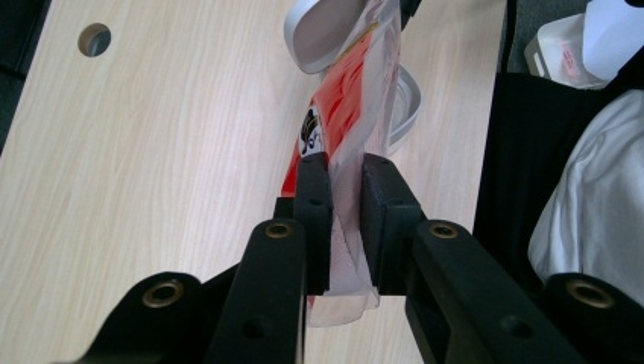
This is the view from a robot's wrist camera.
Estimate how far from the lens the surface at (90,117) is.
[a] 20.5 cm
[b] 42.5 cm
b
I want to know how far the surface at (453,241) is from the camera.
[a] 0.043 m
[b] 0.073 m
b
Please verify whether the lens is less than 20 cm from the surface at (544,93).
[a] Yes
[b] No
b
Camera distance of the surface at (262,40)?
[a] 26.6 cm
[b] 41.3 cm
b
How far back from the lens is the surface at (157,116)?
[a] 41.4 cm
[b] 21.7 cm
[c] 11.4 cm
a
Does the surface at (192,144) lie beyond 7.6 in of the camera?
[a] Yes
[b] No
a
